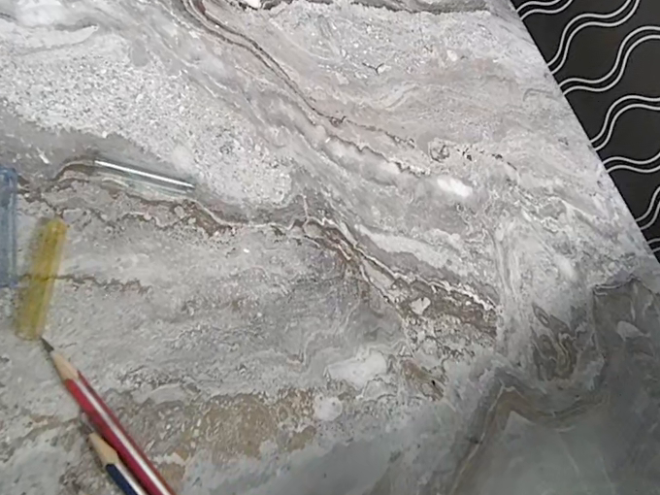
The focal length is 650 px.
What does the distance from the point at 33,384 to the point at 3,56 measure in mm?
137

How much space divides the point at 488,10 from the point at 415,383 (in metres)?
0.331

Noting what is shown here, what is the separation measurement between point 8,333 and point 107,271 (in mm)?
46

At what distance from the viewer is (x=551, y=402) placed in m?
0.413

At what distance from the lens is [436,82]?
1.522 feet

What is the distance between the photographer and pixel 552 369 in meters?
0.424

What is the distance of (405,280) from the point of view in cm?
37.6

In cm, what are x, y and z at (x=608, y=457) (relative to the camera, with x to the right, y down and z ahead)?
(17.8, 12.5, 42.5)

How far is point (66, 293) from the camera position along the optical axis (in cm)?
26.4

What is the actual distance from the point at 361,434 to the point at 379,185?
0.459 feet

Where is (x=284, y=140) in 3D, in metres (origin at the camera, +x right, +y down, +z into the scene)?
(-0.026, -0.057, 0.362)

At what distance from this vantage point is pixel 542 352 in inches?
16.76

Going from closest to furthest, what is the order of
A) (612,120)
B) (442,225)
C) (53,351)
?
1. (53,351)
2. (442,225)
3. (612,120)

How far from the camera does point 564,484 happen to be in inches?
15.51

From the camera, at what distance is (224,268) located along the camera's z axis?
1.017 feet

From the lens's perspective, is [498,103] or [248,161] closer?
[248,161]

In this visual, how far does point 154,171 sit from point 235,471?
132mm

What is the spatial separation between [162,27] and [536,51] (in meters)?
0.352

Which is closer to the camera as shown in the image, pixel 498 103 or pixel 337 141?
pixel 337 141

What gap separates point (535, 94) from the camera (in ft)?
1.767

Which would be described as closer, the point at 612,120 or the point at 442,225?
the point at 442,225

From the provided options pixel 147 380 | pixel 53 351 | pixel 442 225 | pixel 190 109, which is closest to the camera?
pixel 53 351

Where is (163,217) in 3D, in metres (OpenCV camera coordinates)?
(-0.078, -0.014, 0.301)
